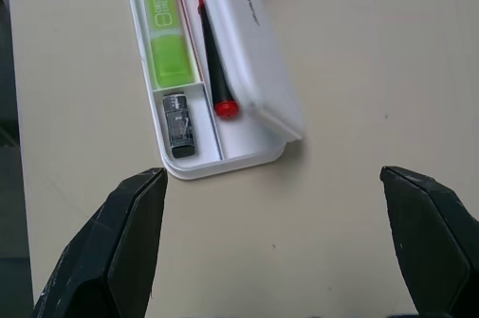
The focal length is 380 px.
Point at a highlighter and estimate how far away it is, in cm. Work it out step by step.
Pixel: (170, 62)
Endpoints: (149, 28), (180, 21)
Apparent span = sqrt((180 - 149)^2 + (28 - 21)^2) = 32 px
Actual span ≈ 2.3 cm
Depth = focal length * actual span / apparent span = 380 * 2.3 / 32 = 27.3 cm
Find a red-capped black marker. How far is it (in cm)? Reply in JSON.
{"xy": [225, 105], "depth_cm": 24.8}
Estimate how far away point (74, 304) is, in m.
0.069
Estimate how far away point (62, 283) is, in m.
0.072
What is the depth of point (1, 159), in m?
1.036
